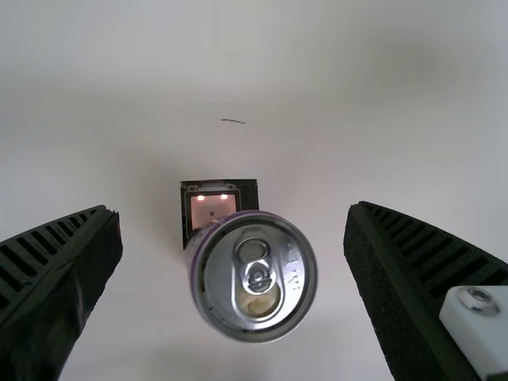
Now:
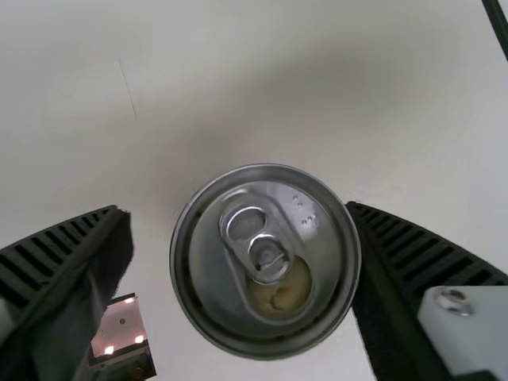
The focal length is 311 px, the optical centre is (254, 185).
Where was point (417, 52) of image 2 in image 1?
[476, 68]
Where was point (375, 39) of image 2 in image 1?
[449, 50]
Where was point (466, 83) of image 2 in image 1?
[504, 100]
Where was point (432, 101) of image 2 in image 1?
[479, 106]
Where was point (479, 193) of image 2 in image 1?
[497, 179]
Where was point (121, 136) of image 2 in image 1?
[267, 65]
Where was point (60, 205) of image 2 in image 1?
[216, 101]
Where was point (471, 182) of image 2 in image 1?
[494, 170]
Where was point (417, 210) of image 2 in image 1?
[454, 179]
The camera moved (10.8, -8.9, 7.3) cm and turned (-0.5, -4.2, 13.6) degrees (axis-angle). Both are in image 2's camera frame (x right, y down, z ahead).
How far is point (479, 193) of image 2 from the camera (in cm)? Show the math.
Same point in image 1: (497, 179)
Lens distortion: small
Without the rotation = (497, 179) rotated by (0.5, 4.2, -13.6) degrees = (527, 112)
Shift in y = 112 − 193 = -81 px
Pixels from centre = 112 − 185 = -73 px
Depth = (focal length × move down − pixels from centre × move ahead) / shift = (311 × (-8.9) − (-73) × 7.3) / (-81) = (-2767.9 − (-532.9)) / (-81) = -2235 / (-81) = 27.6 cm
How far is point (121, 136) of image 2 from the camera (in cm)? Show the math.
Same point in image 1: (267, 65)
Lens distortion: small
Without the rotation = (267, 65) rotated by (0.5, 4.2, -13.6) degrees = (261, 59)
Shift in x = 261 − 121 = 140 px
Pixels from centre = 261 − 254 = 7 px
Depth = (focal length × move right − pixels from centre × move ahead) / shift = (311 × 10.8 − 7 × 7.3) / 140 = (3358.8 − 51.1) / 140 = 3307.7 / 140 = 23.6 cm
